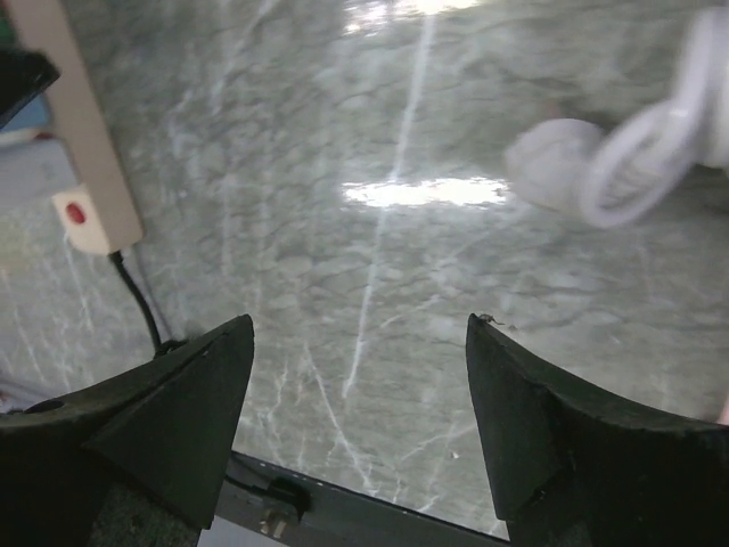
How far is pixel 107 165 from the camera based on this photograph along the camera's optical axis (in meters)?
0.298

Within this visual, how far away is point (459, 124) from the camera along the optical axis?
193mm

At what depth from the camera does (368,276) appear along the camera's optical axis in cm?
25.4

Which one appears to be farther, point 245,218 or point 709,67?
point 245,218

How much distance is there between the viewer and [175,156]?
0.914ft

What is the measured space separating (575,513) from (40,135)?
0.334m

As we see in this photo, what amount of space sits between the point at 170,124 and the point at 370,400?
0.708 ft

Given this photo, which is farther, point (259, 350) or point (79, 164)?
point (259, 350)

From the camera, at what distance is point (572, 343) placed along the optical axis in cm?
21.7

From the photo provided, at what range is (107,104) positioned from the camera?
28.4cm

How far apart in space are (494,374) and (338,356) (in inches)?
7.65

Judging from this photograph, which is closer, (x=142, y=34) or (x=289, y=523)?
(x=142, y=34)

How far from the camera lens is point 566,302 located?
0.684 ft

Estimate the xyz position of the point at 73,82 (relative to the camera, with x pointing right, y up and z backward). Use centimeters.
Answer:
(-18.5, 11.6, -27.4)

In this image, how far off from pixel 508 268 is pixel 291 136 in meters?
0.129

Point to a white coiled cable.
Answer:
[615, 160]

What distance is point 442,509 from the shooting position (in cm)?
32.5

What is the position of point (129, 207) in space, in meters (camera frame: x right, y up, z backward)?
(-0.173, 0.045, -0.316)
